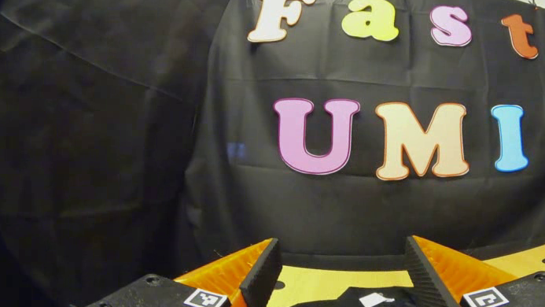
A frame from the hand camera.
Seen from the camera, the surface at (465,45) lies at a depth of 63.1 centimetres.
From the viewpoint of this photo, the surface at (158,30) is 63.6 centimetres away.
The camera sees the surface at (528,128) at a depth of 52.9 centimetres.
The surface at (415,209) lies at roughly 70.8 centimetres from the camera.
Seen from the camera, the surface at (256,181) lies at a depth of 91.4 centimetres.
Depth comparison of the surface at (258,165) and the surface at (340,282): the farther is the surface at (258,165).
